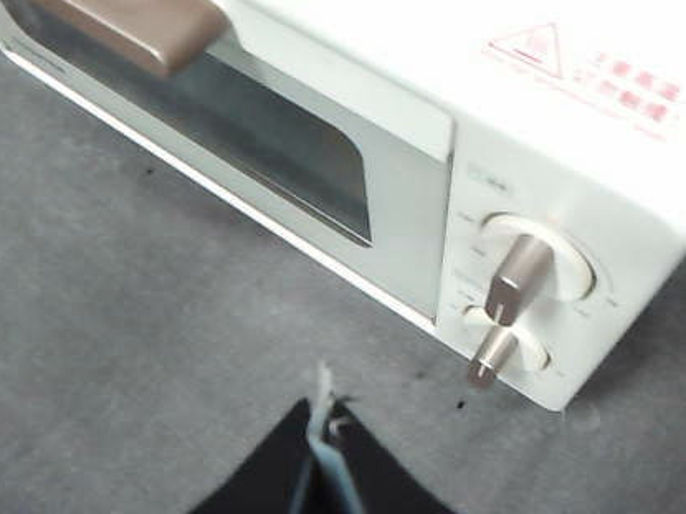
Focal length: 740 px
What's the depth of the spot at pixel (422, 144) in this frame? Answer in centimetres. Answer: It's roughly 21.3 cm from the lens.
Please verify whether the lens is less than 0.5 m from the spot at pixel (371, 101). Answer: yes
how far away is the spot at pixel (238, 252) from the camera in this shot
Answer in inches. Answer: About 15.6 in from the camera.
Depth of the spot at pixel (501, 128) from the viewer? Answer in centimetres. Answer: Somewhere near 18.6 cm.
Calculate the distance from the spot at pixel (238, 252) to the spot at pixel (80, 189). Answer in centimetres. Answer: The distance is about 10.0 cm.
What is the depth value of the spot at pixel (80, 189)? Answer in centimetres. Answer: I'd say 41.6 cm.
